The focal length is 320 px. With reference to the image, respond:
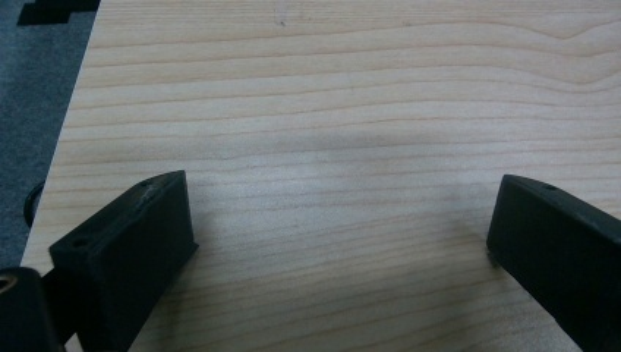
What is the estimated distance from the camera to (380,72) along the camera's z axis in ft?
0.415

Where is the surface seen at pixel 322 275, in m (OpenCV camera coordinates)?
(0.004, 0.029, 0.094)

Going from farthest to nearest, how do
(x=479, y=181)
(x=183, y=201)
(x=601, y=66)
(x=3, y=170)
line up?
(x=3, y=170) → (x=601, y=66) → (x=479, y=181) → (x=183, y=201)

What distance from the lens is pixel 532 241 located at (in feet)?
0.239

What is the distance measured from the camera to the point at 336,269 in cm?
9.5

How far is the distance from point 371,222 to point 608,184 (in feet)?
0.270

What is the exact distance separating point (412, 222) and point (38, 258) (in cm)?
11.3

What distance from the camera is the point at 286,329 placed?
0.289 feet

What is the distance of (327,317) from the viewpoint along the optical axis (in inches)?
3.52

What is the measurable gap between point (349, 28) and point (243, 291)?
4.43 inches

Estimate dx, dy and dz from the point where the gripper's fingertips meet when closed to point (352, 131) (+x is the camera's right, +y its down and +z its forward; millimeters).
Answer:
(5, -24, 1)

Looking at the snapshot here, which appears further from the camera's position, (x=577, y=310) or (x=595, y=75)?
(x=595, y=75)

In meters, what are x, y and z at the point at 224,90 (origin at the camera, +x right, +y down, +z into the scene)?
(-0.033, -0.033, 0.123)

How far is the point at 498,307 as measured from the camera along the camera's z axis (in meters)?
0.090

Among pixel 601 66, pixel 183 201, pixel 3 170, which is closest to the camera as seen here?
pixel 183 201

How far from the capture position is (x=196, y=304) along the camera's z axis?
0.297ft

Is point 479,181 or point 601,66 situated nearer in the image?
point 479,181

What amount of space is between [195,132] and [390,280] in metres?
0.083

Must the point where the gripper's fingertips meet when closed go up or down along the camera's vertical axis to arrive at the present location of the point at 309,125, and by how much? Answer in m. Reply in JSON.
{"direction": "up", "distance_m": 0.026}

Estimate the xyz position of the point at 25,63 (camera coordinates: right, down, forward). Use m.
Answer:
(-0.912, -0.360, 1.011)

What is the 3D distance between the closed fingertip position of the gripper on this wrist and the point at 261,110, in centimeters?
4.3

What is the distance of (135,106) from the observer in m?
0.120

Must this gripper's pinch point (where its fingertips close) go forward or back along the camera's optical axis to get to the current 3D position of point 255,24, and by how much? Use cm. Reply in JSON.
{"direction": "forward", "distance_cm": 2.4}

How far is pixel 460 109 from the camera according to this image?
119 millimetres

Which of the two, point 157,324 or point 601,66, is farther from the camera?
point 601,66

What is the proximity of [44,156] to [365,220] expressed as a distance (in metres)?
1.090

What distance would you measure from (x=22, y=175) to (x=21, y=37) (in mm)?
538
